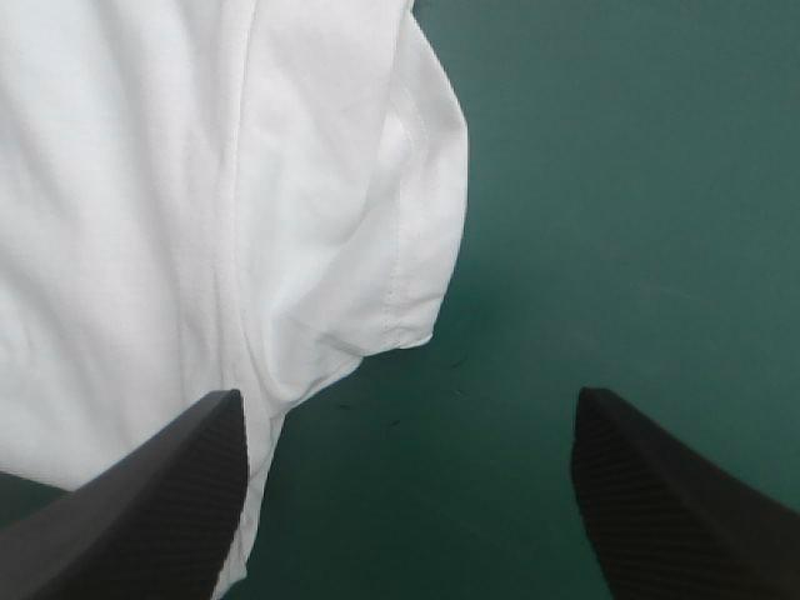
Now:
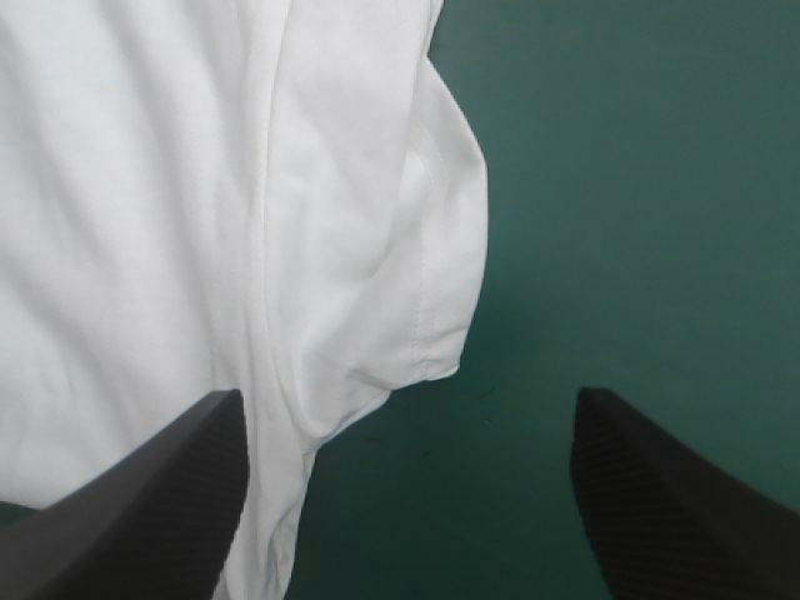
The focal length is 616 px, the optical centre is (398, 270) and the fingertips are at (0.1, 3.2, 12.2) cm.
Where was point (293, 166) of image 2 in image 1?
[267, 122]
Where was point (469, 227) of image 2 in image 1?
[448, 192]
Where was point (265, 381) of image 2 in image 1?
[233, 343]
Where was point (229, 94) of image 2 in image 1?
[202, 41]
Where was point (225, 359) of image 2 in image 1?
[192, 319]
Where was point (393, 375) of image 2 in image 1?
[364, 341]
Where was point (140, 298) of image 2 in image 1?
[103, 253]
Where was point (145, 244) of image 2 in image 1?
[109, 197]
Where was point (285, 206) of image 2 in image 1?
[258, 163]
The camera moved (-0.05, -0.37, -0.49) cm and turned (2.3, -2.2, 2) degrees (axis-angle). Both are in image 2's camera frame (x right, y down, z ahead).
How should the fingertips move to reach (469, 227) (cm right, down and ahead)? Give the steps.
Match in image 1: (448, 192)
Lens distortion: small, but the parallax is too slight for a reliable depth
Depth by eye ≈ 20.5 cm
Right of the camera = (x − centre x) × depth ÷ focal length = (469 − 398) × 20.5 ÷ 616 = 2.4 cm
Down from the camera = (y − centre y) × depth ÷ focal length = (227 − 270) × 20.5 ÷ 616 = -1.4 cm
From the fingertips = (right, down, depth) − fingertips = (2.4, -1.4, 20.5) − (0.1, 3.2, 12.2) = (2.3, -4.6, 8.3) cm
Would closing now pinch that exact spot? no
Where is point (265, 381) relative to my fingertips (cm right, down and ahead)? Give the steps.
Match in image 1: (233, 343)
Lens distortion: small
Without the rotation = (233, 343) rotated by (-2.3, 2.2, -2) degrees = (260, 373)
Shift in y = 373 − 381 = -8 px, too small to triangulate
Depth by eye ≈ 19.6 cm
Right of the camera = (x − centre x) × depth ÷ focal length = (265 − 398) × 19.6 ÷ 616 = -4.2 cm
Down from the camera = (y − centre y) × depth ÷ focal length = (381 − 270) × 19.6 ÷ 616 = 3.5 cm
From the fingertips = (right, down, depth) − fingertips = (-4.2, 3.5, 19.6) − (0.1, 3.2, 12.2) = (-4.3, 0.3, 7.4) cm
Would closing now pinch that exact spot? no
